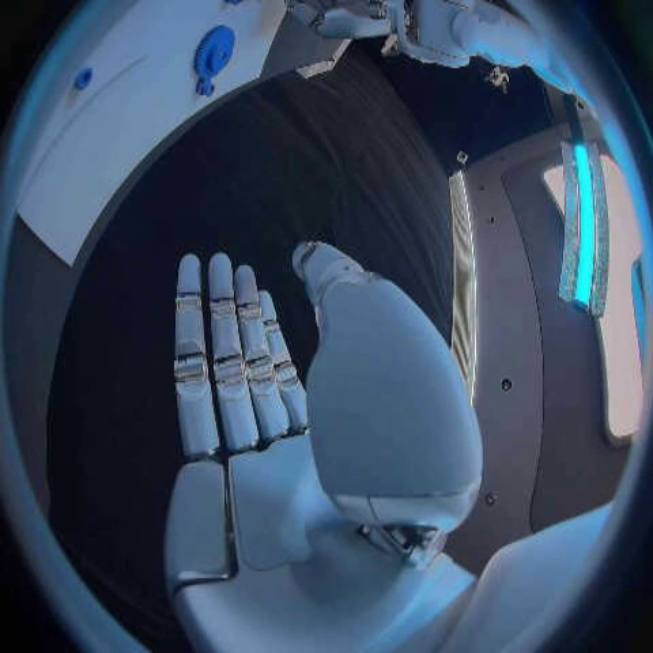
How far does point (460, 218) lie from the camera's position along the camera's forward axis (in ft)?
5.805

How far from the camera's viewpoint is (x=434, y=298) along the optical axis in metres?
1.322

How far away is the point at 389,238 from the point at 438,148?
2.083 meters

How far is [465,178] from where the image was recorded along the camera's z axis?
1732 millimetres

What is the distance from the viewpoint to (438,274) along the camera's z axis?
1.410m

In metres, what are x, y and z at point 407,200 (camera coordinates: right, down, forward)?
(0.622, -0.716, 1.121)

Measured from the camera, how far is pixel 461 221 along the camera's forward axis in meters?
1.749

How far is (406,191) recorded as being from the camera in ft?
3.677

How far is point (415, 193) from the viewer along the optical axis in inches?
47.83

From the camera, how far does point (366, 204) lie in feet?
2.787

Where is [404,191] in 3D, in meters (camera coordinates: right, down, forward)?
(0.600, -0.769, 1.105)

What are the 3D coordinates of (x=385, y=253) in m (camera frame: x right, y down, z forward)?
(0.351, -0.309, 0.934)

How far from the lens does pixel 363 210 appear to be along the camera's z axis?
2.744 feet
